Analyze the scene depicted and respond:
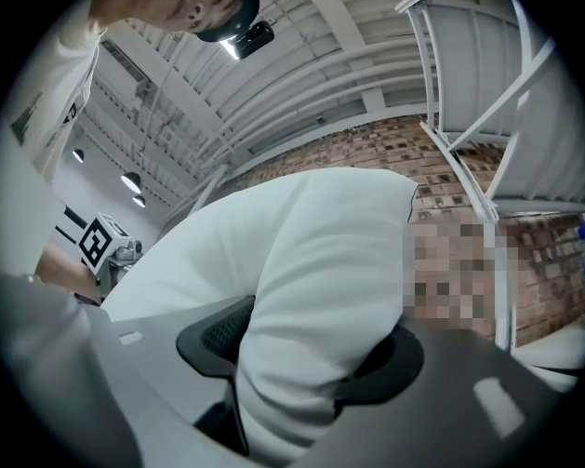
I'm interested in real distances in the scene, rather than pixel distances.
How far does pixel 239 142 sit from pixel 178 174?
2449mm

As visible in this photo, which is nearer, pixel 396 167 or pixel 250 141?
pixel 396 167

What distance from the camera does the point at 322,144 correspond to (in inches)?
38.95

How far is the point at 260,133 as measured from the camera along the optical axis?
137.4 cm

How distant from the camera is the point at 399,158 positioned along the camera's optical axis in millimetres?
545

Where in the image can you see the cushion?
[322, 314]

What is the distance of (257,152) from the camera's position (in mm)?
2120

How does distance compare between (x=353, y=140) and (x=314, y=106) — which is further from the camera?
(x=314, y=106)

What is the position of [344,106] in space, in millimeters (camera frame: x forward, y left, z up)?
(1215, -590, 1461)

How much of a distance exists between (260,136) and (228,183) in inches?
34.58

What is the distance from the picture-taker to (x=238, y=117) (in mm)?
1212

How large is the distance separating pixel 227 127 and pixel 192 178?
2439 mm

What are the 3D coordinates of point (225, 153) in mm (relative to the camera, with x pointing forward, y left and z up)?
(1698, 940, 1127)

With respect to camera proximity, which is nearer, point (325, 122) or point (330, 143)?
point (330, 143)

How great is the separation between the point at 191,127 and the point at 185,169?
1.416 meters

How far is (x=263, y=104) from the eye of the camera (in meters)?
1.359

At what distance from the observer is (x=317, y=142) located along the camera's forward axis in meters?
1.046

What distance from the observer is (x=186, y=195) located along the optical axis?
3196mm
